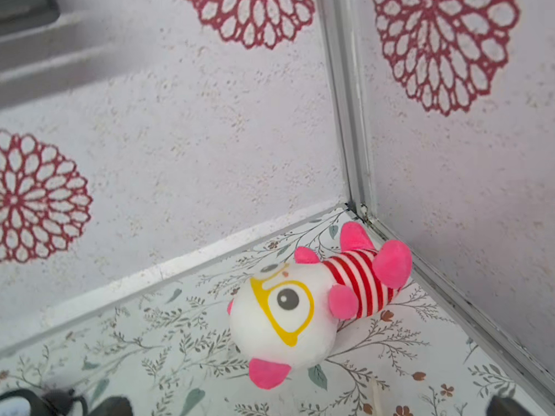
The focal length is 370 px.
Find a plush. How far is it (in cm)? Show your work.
Pixel: (291, 307)
Edges: (238, 347), (406, 246)
Apparent span = √((406 - 238)² + (347 - 246)²) = 196 px
Actual span ≈ 18.6 cm
Distance from the camera = focal length · actual span / apparent span = 370 · 18.6 / 196 = 35.1 cm
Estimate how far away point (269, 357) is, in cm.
33.2
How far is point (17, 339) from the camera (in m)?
0.521
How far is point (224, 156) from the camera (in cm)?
54.7
